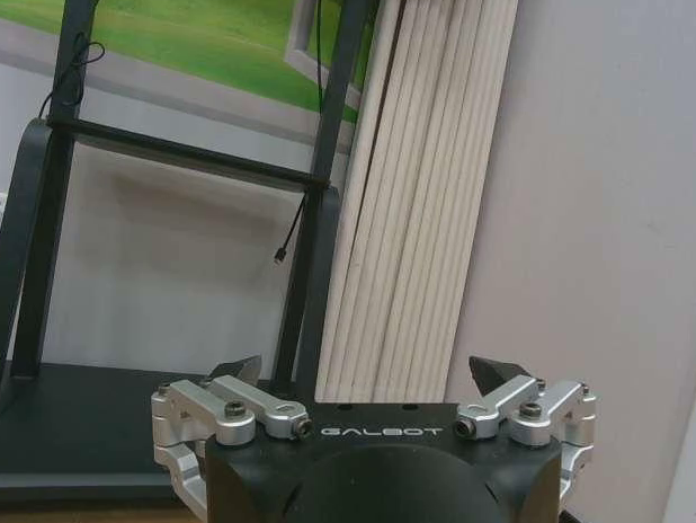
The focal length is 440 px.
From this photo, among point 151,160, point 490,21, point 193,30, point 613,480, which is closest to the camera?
point 613,480

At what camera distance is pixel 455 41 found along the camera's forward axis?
1.079 metres

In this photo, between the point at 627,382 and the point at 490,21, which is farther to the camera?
the point at 490,21

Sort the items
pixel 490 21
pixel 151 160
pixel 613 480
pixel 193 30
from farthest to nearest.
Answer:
pixel 490 21, pixel 193 30, pixel 151 160, pixel 613 480

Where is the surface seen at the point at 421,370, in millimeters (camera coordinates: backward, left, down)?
(-1157, -194, 286)

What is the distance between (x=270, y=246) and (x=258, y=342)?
0.832ft

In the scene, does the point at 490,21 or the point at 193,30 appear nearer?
the point at 193,30

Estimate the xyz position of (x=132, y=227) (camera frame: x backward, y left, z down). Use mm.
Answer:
(-1004, 495, -79)

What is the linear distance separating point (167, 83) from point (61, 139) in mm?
275

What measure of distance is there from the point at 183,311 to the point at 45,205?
1.237 ft

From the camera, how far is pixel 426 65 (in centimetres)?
106.0

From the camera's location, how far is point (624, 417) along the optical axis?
76.6 centimetres

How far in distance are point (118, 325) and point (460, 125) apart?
957 mm

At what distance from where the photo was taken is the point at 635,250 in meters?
0.795

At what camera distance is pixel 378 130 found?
40.96 inches

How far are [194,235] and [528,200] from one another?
80.3 centimetres

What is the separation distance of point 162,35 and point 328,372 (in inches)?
33.73

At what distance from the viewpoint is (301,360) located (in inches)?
33.75

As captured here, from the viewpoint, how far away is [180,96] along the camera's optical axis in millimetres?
1001

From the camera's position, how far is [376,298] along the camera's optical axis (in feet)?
3.559

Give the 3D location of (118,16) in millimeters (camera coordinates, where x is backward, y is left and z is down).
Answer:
(-934, 491, -525)

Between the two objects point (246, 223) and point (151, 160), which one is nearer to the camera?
point (151, 160)

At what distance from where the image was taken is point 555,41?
41.09 inches
